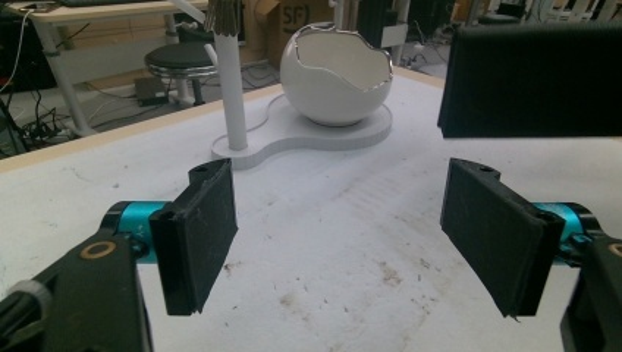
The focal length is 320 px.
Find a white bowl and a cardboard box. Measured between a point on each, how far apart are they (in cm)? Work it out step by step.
White bowl: pixel (324, 91), depth ≈ 34.0 cm
Cardboard box: pixel (283, 15), depth ≈ 241.8 cm
Gap across the image ≈ 115.8 cm
Depth gap = 241.8 - 34.0 = 207.8 cm
Total distance = sqrt(gap across the image^2 + depth gap^2) = sqrt(115.8^2 + 207.8^2) = 237.9 cm
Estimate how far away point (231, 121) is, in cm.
32.2
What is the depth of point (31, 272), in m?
0.219
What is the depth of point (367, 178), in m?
0.327
